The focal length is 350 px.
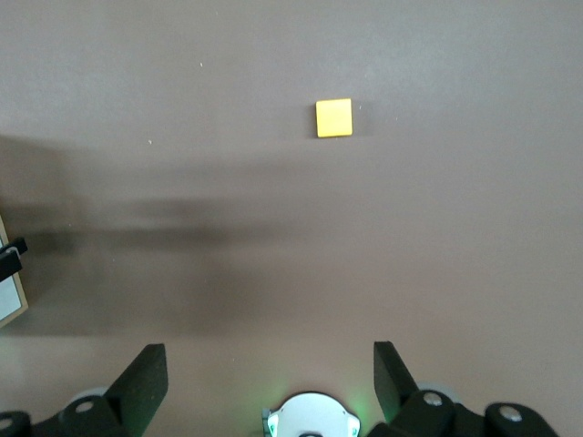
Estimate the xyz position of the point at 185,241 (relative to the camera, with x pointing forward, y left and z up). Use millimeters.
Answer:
(635, 195, -39)

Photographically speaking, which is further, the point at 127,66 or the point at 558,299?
the point at 558,299

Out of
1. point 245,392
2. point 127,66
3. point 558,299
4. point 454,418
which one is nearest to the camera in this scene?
point 454,418

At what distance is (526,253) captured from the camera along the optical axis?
0.59 metres

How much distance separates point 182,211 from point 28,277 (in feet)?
1.17

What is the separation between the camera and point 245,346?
687 millimetres

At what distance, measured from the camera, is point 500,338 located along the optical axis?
0.64 metres

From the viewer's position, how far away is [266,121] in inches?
22.14

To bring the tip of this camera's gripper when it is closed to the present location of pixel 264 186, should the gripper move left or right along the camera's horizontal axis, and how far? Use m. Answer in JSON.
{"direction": "left", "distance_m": 0.038}

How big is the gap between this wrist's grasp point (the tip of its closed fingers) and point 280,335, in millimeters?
535

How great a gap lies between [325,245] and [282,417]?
36.7cm

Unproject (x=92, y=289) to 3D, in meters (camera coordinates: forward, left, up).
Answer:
(0.681, 0.392, -0.135)

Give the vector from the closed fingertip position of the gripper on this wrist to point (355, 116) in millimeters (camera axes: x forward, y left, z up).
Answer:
(384, -107, 222)

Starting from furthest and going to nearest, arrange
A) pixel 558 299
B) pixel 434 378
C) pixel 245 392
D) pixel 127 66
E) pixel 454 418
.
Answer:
pixel 245 392 > pixel 434 378 > pixel 558 299 > pixel 127 66 > pixel 454 418

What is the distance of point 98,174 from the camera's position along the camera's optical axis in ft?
2.01

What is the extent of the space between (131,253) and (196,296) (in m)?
0.14

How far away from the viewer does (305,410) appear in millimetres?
682

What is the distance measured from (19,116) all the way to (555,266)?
94.3 cm

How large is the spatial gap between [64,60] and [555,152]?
0.79 meters

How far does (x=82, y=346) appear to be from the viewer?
0.72 meters

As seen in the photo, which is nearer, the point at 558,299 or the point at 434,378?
the point at 558,299

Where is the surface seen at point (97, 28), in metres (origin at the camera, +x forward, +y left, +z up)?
(0.544, 0.307, 0.299)

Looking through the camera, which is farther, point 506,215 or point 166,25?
point 506,215

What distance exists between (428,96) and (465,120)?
68 millimetres

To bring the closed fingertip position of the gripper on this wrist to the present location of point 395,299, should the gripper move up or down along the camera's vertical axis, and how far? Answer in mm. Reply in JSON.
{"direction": "down", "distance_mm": 82}

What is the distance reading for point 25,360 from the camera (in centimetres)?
74.6

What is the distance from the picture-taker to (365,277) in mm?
624
